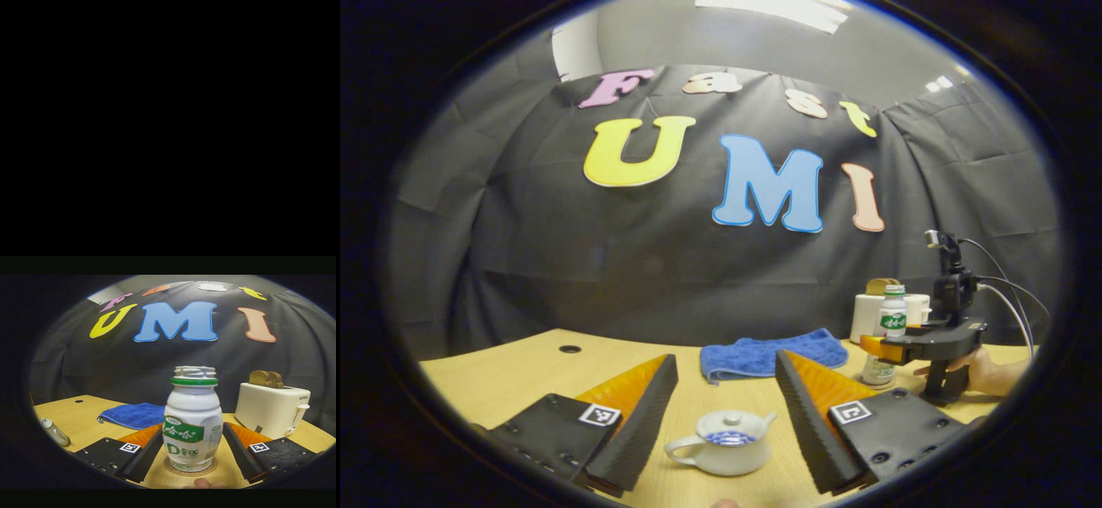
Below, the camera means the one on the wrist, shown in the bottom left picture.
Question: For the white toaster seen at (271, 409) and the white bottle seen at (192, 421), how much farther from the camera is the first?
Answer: 2.2in

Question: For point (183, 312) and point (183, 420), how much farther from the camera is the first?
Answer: 11.0in

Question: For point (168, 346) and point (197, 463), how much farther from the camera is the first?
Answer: 12.4in

